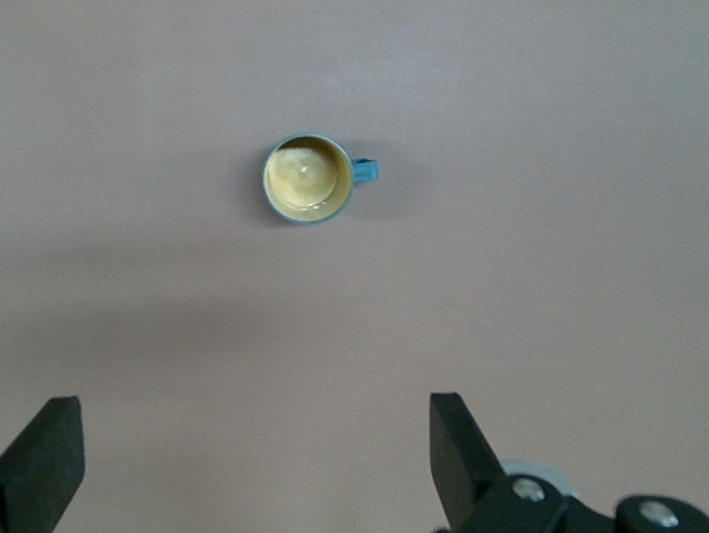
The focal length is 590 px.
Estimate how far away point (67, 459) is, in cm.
14.0
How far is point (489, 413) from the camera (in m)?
0.642
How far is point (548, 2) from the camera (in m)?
0.613
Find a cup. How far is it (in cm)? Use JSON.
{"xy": [311, 177], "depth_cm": 60.9}
